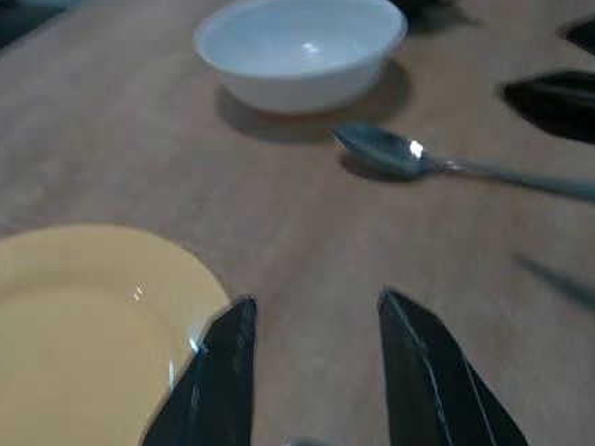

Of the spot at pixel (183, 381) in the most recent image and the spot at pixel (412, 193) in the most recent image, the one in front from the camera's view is the spot at pixel (183, 381) in the most recent image.
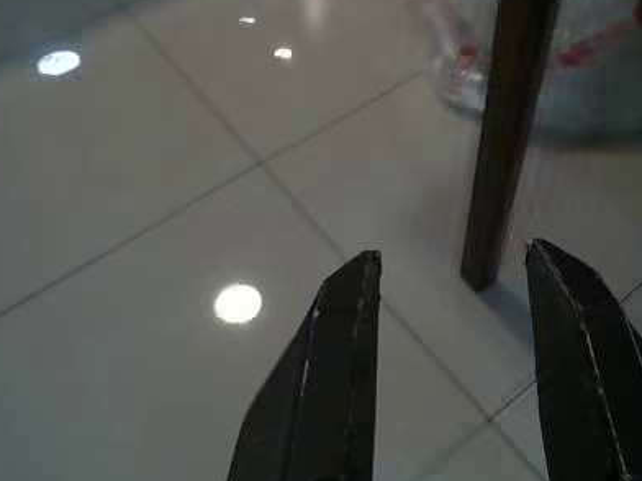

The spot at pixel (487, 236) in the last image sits 32.7 inches from the camera.
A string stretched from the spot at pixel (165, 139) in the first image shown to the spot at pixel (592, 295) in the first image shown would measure 11.3 inches.
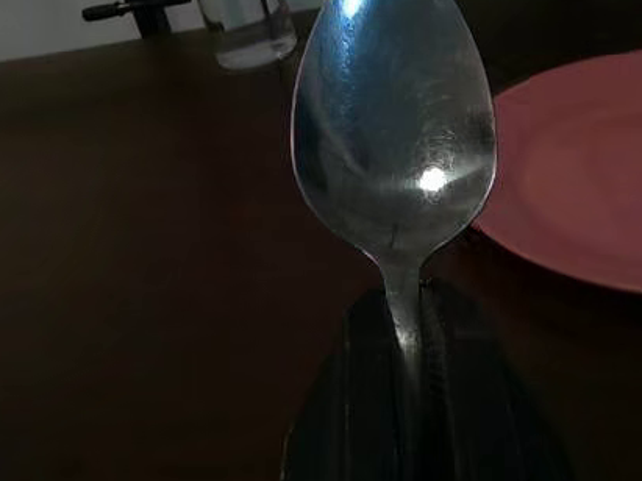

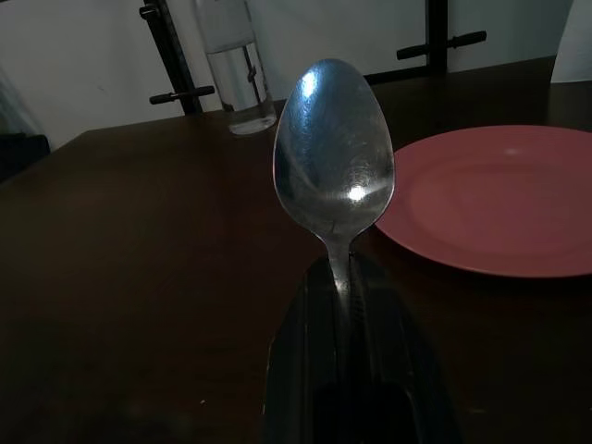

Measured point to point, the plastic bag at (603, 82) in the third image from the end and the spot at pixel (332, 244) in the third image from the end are 18.6 inches apart.
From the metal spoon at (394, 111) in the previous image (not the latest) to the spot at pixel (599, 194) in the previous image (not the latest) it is 7.2 inches.
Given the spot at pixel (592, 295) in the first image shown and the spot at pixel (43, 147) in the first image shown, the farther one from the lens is the spot at pixel (43, 147) in the first image shown.
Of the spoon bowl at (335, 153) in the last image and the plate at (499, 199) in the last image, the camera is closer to the spoon bowl.
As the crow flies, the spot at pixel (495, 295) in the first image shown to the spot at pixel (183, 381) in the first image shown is 8.8 inches.
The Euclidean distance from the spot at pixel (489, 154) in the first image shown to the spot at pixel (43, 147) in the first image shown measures 12.4 inches.
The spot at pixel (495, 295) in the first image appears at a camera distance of 10.8 inches.
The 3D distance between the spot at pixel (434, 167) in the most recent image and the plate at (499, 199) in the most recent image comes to 2.6 inches.
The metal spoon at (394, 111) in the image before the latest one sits 4.7 inches from the camera.
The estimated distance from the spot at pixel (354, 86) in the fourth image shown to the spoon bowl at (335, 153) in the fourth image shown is 1.0 inches.
